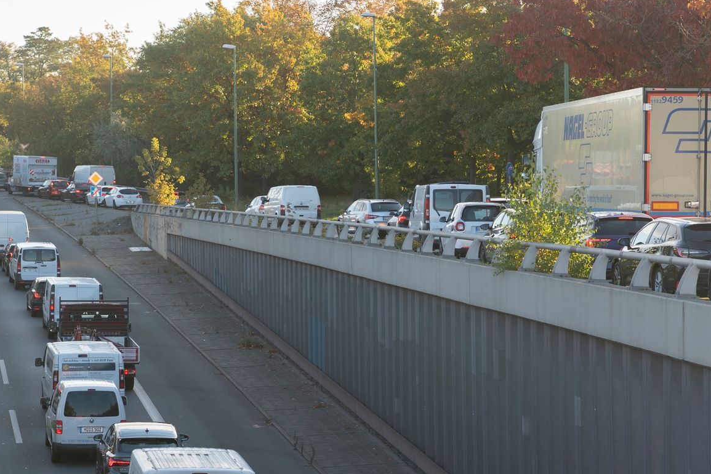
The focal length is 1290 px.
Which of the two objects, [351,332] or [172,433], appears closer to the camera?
[172,433]

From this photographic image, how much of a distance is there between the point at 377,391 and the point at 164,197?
133ft

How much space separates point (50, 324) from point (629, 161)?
2092cm

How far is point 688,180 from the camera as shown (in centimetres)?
2737

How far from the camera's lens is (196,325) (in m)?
44.4

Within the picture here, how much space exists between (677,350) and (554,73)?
135 feet

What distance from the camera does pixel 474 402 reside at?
24492mm

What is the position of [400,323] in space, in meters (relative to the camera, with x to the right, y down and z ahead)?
(1.02, 1.97, 29.24)

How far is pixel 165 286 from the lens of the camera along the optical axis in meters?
52.5

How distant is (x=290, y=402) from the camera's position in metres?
34.0

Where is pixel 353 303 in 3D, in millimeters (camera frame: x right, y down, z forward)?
(-65, 1731, 33252)

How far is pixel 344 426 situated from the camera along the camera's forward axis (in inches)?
1236

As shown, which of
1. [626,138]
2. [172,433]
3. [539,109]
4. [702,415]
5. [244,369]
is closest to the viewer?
[702,415]

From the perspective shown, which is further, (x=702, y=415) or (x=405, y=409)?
(x=405, y=409)

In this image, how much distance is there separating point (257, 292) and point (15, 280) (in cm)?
1318

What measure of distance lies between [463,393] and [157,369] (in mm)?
14572

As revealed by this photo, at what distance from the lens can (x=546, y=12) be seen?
149 ft

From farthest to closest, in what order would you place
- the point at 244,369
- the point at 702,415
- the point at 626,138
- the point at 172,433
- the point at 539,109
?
1. the point at 539,109
2. the point at 244,369
3. the point at 626,138
4. the point at 172,433
5. the point at 702,415

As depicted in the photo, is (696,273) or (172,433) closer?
(696,273)

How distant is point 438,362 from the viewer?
87.4 feet

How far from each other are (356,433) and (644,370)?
14.4 m

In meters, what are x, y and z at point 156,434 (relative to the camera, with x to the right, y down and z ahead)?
(-3.75, 3.72, 23.98)

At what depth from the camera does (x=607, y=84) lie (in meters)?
54.0
